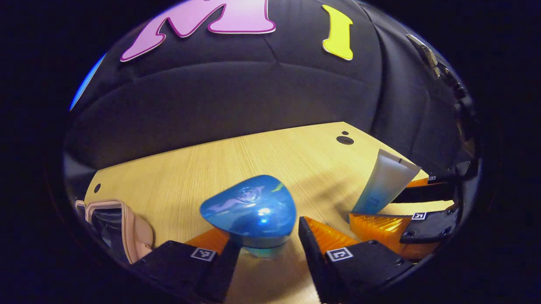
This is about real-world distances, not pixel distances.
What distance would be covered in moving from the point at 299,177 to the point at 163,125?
1.129ft

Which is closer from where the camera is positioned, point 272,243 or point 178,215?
point 272,243

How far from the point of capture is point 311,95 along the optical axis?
0.359m

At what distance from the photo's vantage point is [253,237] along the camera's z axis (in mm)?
66

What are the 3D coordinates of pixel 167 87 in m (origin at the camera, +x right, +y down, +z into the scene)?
(-0.228, -0.164, 0.217)

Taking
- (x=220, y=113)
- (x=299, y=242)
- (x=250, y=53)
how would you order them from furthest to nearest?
1. (x=220, y=113)
2. (x=250, y=53)
3. (x=299, y=242)

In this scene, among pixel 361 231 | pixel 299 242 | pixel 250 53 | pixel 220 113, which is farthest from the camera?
pixel 220 113

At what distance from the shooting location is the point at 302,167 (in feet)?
0.918

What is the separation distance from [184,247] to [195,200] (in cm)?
17.1

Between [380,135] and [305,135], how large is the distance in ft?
1.643

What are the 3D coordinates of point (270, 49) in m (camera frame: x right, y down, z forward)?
(-0.002, -0.270, 0.241)

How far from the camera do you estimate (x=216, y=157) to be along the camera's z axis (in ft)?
1.016

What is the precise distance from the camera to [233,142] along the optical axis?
1.186ft

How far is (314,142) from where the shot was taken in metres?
0.359

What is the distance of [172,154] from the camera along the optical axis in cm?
31.9

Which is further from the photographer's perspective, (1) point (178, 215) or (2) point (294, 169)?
(2) point (294, 169)

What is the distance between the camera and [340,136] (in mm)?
396

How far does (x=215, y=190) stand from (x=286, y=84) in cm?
31.7

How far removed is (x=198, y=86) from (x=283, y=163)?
0.272 m

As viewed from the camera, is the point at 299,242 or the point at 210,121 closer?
the point at 299,242

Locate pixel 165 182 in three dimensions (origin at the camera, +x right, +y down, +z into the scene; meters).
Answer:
(-0.232, 0.074, 0.238)

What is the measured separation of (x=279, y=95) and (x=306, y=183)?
9.80 inches

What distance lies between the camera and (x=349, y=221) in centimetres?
16.5
